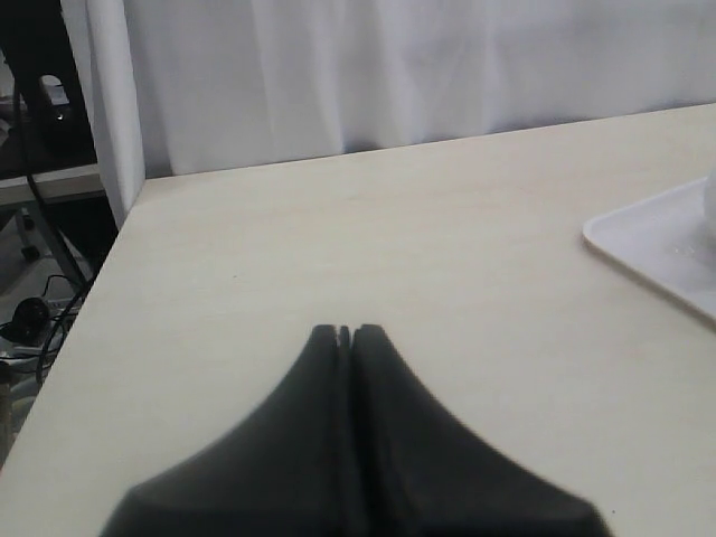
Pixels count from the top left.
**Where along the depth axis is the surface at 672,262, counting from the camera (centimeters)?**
42.1 centimeters

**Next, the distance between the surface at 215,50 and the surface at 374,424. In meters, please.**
0.606 meters

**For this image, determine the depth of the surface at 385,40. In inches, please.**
24.2 inches

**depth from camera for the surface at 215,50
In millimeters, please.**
614 millimeters

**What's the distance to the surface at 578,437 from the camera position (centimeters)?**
30.5 centimeters

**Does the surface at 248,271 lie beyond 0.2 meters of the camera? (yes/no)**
Yes

